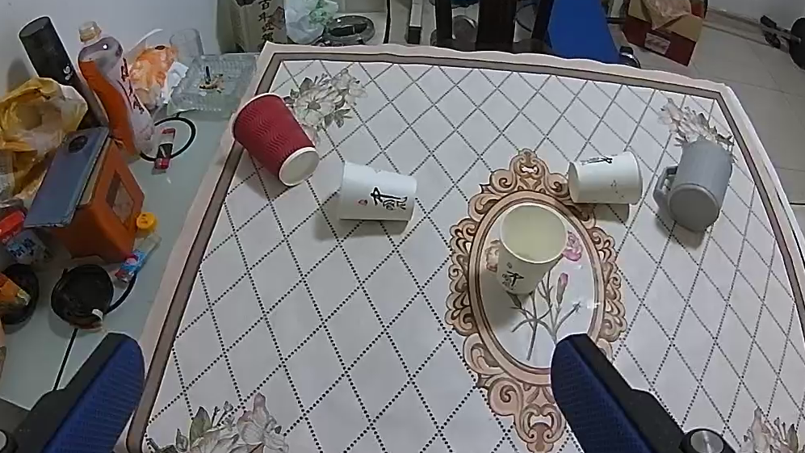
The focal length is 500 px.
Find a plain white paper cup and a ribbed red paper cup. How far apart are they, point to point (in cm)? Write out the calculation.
Plain white paper cup: at (370, 192), depth ≈ 57.5 cm
Ribbed red paper cup: at (266, 127), depth ≈ 64.4 cm
Offset in the image plane ≈ 15.7 cm
Depth offset = 64.4 - 57.5 = 6.9 cm
Straight-line distance = √(offset in the image plane² + depth offset²) = √(15.7² + 6.9²) = 17.1 cm
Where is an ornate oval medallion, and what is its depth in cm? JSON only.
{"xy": [513, 334], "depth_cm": 50.3}
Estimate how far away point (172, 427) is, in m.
0.463
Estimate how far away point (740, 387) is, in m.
0.409
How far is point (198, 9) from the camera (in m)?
1.144
